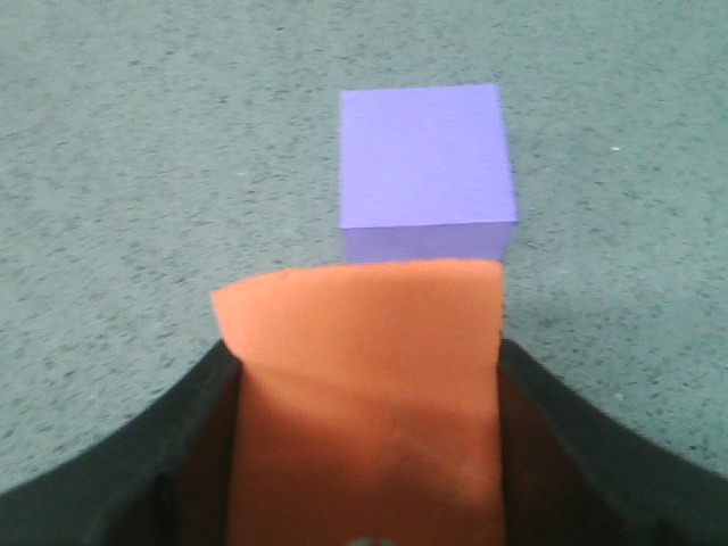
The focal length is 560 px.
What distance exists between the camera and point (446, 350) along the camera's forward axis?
0.344 ft

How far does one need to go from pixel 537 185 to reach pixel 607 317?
0.069 m

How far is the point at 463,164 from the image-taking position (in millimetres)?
201

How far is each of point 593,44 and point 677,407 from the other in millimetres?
191

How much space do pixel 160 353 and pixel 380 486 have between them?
0.162 meters

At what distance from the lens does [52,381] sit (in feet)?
0.764

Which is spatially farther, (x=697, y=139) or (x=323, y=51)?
(x=323, y=51)

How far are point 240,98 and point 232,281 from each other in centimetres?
10.6

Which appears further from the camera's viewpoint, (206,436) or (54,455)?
(54,455)

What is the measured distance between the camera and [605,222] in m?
0.255

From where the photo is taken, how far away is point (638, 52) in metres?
0.299

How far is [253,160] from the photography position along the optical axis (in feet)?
0.915

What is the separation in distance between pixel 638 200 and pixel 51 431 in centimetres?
27.1

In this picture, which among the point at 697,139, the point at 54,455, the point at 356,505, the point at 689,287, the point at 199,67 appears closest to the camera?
the point at 356,505

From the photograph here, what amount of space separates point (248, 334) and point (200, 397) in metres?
0.017

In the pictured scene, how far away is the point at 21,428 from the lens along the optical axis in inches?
8.84

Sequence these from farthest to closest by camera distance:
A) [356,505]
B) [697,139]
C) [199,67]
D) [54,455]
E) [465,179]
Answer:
[199,67] → [697,139] → [54,455] → [465,179] → [356,505]

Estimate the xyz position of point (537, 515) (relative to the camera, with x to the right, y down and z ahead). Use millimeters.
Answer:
(26, 41, 86)

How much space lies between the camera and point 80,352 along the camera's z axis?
0.781 ft

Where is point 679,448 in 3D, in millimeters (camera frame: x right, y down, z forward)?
(118, 76, 211)

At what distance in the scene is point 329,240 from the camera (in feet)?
0.842

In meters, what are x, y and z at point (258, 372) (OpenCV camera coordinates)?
(-0.020, 0.023, 0.105)

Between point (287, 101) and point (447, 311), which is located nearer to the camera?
point (447, 311)
